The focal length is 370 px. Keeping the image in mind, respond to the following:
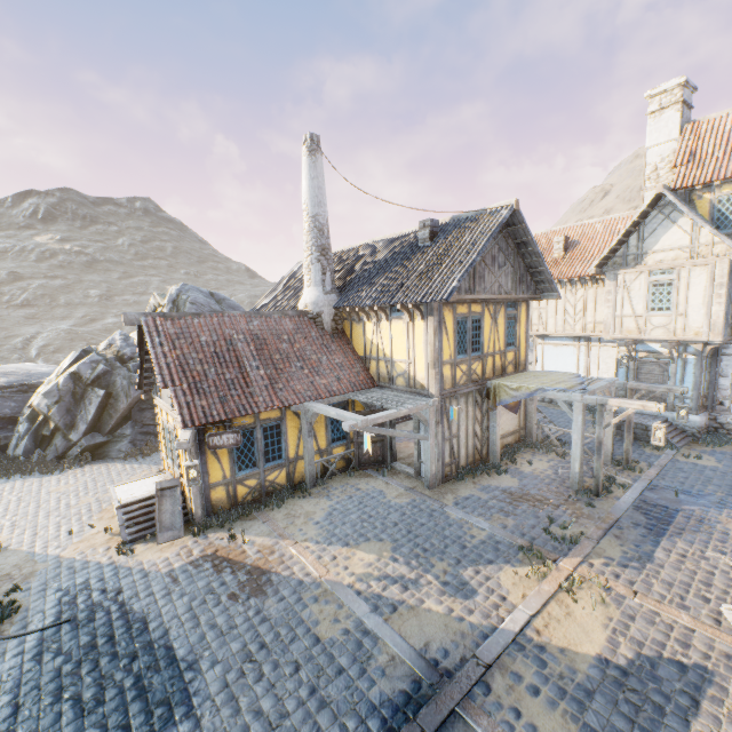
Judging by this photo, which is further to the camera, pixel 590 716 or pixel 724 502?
pixel 724 502

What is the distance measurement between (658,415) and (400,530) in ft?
43.3

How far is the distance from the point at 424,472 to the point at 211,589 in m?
6.61

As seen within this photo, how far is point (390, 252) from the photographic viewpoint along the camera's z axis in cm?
1447

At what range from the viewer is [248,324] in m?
12.3

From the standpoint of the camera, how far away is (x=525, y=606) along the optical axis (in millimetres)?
6844

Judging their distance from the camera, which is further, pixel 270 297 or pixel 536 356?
pixel 536 356

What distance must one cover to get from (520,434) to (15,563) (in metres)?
16.2

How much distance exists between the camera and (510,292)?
42.6ft

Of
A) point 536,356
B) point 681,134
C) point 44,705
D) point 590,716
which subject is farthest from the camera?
point 536,356

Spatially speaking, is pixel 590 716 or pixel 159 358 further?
pixel 159 358

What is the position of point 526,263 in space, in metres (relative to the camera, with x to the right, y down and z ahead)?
(5.93, -3.78, 13.50)

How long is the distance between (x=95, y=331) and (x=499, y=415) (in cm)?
5547

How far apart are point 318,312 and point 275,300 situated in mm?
6143

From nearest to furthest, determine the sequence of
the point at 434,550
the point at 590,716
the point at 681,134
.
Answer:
the point at 590,716, the point at 434,550, the point at 681,134

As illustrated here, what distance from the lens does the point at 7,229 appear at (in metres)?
78.6

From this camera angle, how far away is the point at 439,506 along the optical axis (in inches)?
416

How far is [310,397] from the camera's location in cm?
1162

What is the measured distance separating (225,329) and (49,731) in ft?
29.6

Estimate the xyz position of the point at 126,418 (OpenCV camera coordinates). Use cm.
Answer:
(-1073, 233, 1639)

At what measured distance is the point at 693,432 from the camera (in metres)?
14.7

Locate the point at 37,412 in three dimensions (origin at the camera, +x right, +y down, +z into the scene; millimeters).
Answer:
(-14361, 2023, 15984)

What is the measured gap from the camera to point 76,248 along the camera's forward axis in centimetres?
7581
